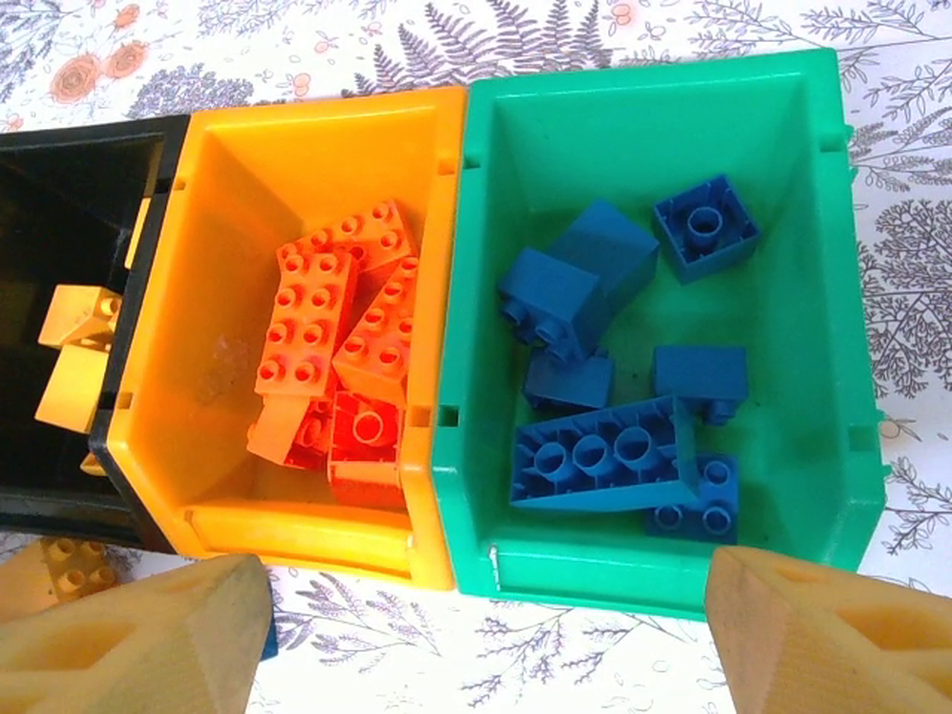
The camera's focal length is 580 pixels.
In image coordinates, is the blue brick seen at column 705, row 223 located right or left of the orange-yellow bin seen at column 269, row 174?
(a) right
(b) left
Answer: a
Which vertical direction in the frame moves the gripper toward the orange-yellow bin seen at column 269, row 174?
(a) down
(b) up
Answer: b
